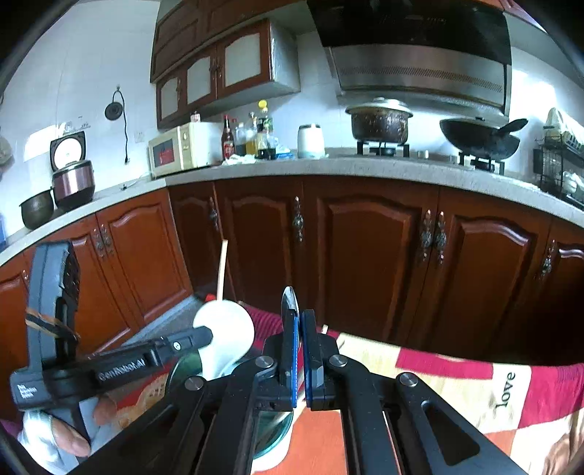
### which one closer to camera, the surface at x=320, y=162 or the cup at pixel x=270, y=426? Tell me briefly.
The cup at pixel x=270, y=426, it seems.

### Checking: how far is the white spoon at pixel x=224, y=335 from my camera right now, in cm? Tell me briefly.
Close to 18.6 cm.

### Where along the depth axis is the counter at pixel x=364, y=166, counting from the camera, in cm? Tell me briefly.
About 53.3 cm.

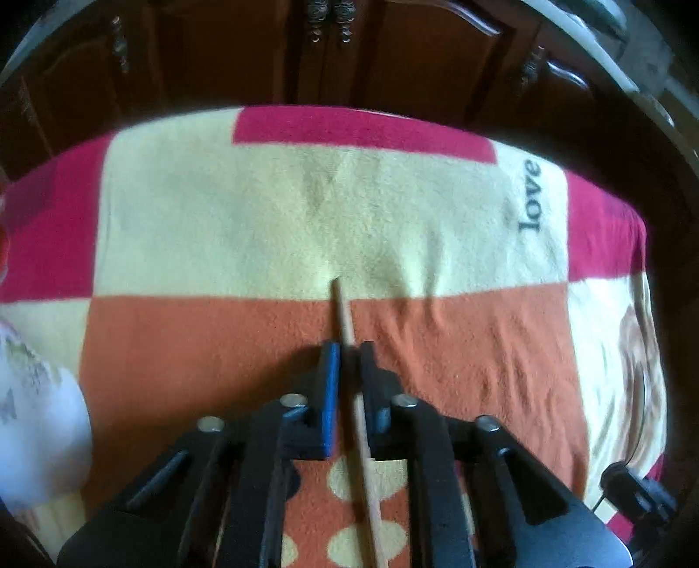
### which one closer to camera, the surface at x=366, y=95 or the blanket at pixel x=218, y=218? Tell me briefly.
The blanket at pixel x=218, y=218, it seems.

### Checking: how far is the surface at x=256, y=429 from my camera right now, in cm? Tell me briefly.
Close to 6.5 cm.

### Where along the depth axis is the thin wooden chopstick at pixel x=343, y=312, counting from the camera, in cm? Tell me briefly.
About 13.4 cm.

